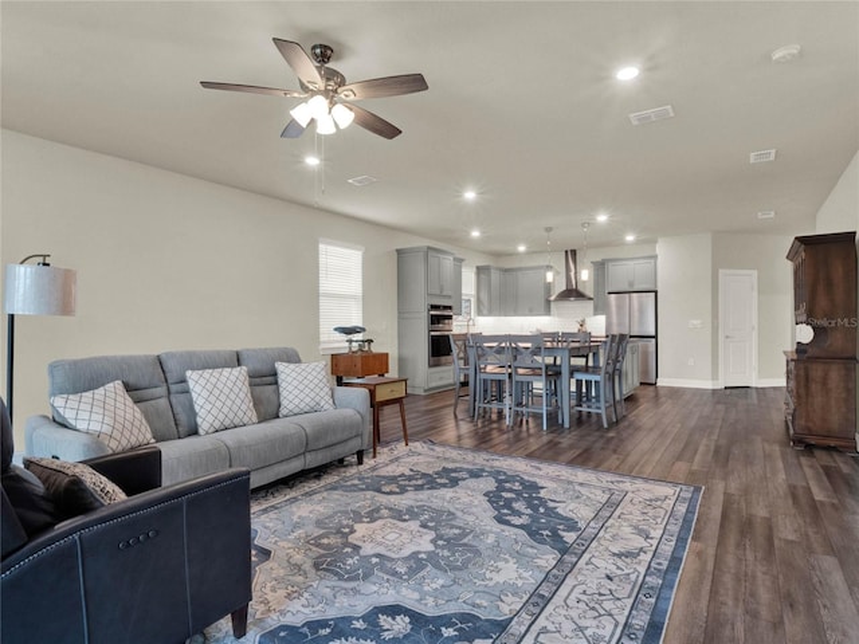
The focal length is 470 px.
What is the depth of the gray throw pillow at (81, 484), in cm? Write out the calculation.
Edge pixels: (24, 458), (127, 497)
Real size ≈ 33.9 cm
Size in pixels = √((127 - 24)² + (497 - 458)²) = 110 px
Distance = focal length · real size / size in pixels = 470 · 33.9 / 110 = 144.8 cm
